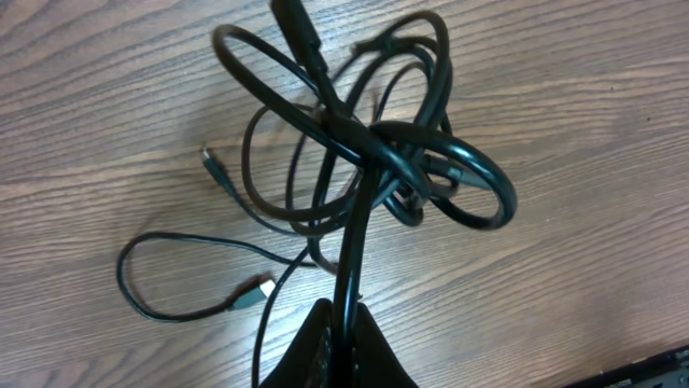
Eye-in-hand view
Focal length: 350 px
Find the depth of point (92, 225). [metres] 0.277m, roughly.
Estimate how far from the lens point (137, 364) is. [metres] Somewhere near 0.311m.
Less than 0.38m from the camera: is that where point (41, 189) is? Yes.
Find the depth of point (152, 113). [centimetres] The camera is 26.8cm from point (152, 113).
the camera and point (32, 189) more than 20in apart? No.
